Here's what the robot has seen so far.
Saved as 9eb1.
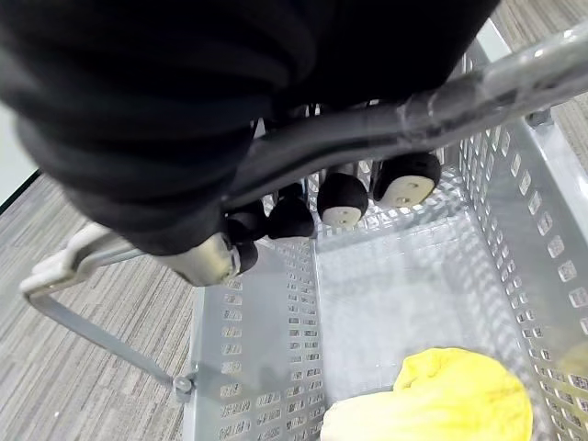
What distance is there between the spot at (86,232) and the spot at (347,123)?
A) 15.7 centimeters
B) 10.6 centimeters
B) 10.6 centimeters
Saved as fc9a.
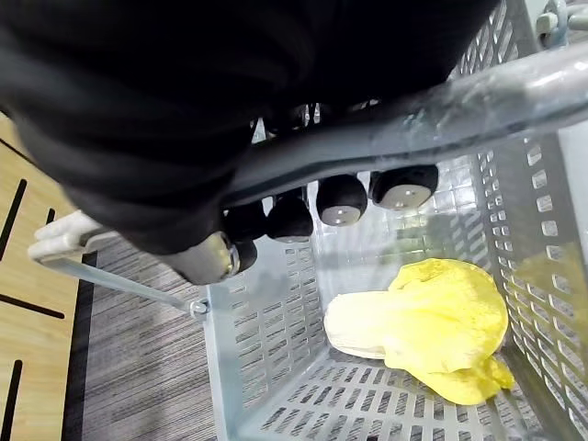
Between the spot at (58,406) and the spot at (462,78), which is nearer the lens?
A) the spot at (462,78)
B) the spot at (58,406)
A) the spot at (462,78)
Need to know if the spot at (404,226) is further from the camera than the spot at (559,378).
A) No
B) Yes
B) Yes
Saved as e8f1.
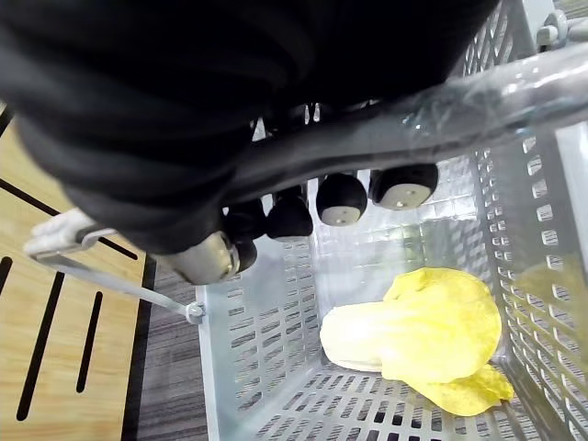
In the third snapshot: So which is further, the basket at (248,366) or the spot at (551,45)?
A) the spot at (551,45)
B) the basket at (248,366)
B) the basket at (248,366)
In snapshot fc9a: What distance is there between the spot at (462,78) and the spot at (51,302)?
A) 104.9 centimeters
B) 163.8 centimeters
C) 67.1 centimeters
A) 104.9 centimeters
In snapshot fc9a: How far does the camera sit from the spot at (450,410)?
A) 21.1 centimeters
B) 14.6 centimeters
A) 21.1 centimeters
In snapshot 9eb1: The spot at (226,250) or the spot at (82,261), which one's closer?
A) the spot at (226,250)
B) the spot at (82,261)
A) the spot at (226,250)
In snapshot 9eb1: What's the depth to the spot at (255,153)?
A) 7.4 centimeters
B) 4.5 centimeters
A) 7.4 centimeters
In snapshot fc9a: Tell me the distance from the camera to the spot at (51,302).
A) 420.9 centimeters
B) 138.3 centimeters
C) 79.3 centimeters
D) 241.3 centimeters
C) 79.3 centimeters
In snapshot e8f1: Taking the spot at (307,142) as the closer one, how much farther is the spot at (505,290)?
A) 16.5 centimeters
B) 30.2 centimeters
A) 16.5 centimeters
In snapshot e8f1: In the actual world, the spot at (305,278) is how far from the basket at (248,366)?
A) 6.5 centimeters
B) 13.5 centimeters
B) 13.5 centimeters
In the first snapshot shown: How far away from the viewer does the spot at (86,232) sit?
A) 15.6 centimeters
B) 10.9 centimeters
B) 10.9 centimeters
